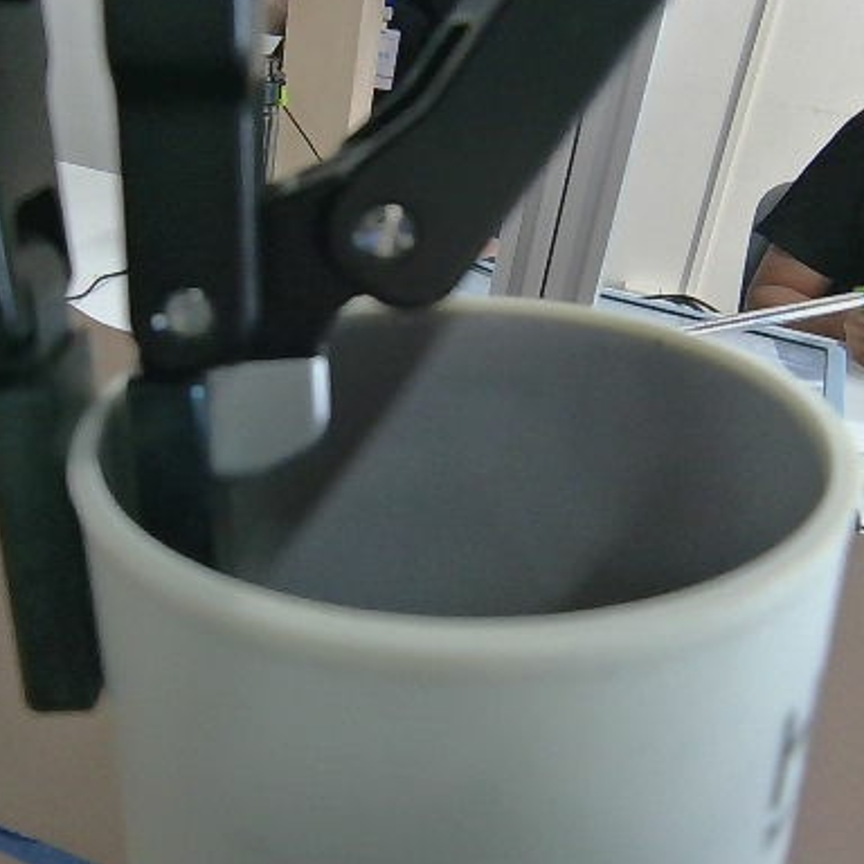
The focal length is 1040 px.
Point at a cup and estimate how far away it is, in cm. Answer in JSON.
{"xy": [489, 673], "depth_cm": 8.5}
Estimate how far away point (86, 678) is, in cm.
11.7
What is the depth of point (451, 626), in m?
0.086
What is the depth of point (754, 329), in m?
1.139
